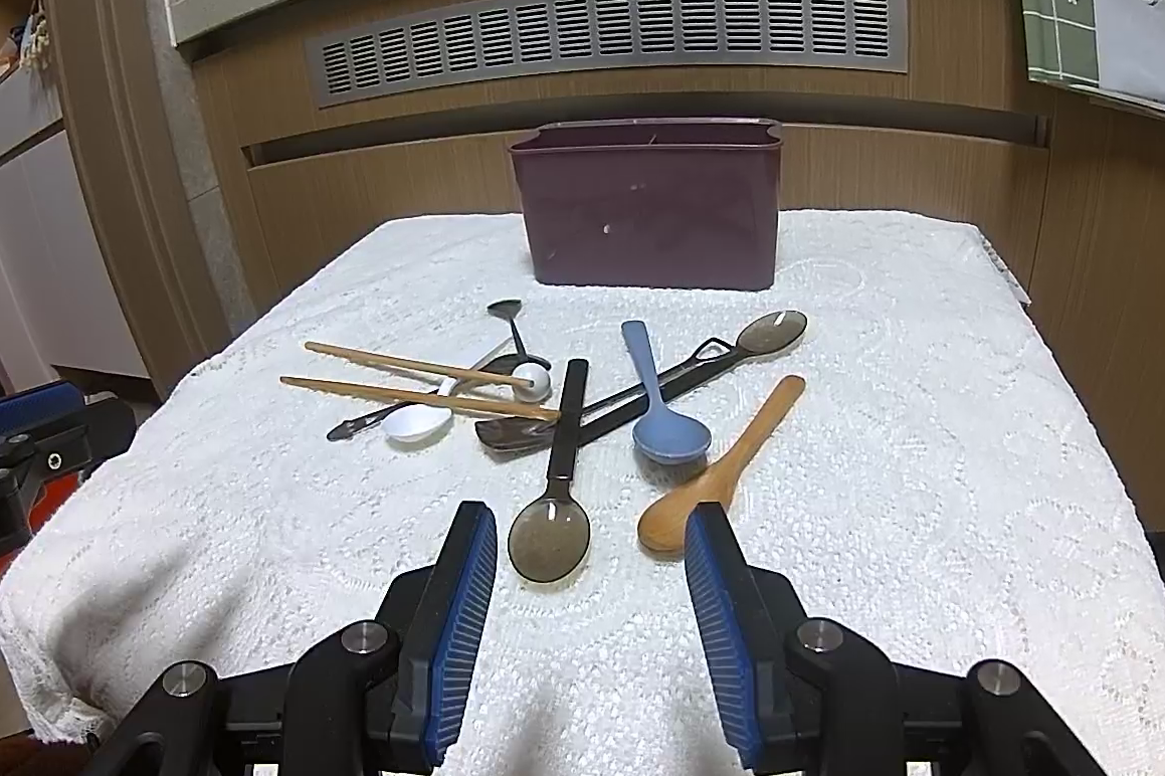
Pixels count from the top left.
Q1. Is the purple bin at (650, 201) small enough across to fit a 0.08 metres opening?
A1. no

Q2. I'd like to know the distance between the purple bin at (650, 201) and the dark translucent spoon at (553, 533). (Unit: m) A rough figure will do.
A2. 0.24 metres

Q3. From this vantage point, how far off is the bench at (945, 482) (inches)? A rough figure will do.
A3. 10 inches

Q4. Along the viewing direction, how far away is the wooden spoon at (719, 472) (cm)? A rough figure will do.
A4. 26 centimetres

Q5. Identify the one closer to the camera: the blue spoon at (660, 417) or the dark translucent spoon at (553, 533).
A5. the dark translucent spoon

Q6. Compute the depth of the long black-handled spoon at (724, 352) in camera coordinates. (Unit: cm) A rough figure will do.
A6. 35 centimetres

